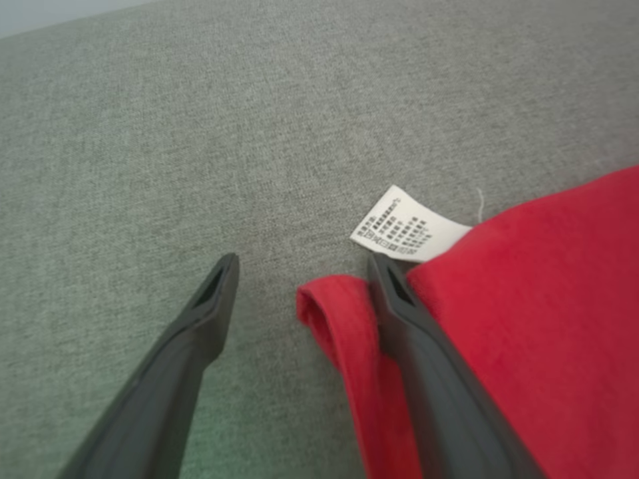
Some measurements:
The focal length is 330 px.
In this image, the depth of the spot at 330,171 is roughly 4.5 inches.
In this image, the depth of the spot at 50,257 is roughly 3.8 inches.
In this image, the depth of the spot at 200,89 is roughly 5.4 inches.
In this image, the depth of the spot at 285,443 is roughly 3.1 inches.
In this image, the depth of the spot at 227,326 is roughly 3.4 inches.
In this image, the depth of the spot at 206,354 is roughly 3.1 inches.
